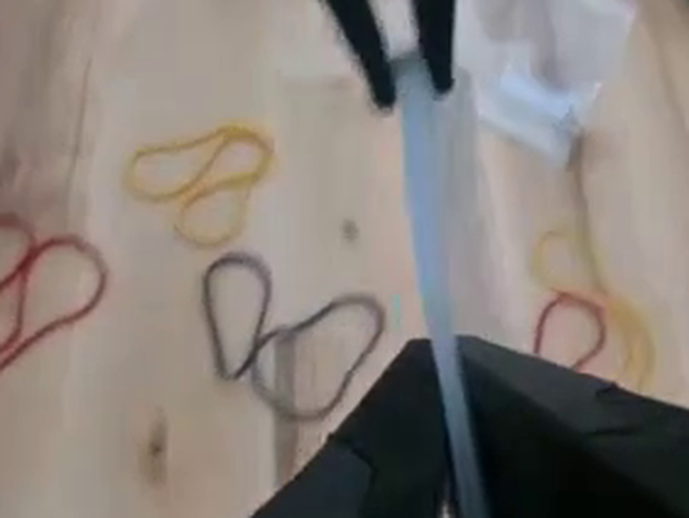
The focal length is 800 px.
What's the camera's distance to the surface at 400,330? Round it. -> 16 in
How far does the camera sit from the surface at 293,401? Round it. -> 14 in
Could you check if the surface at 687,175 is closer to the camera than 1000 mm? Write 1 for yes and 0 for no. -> 1
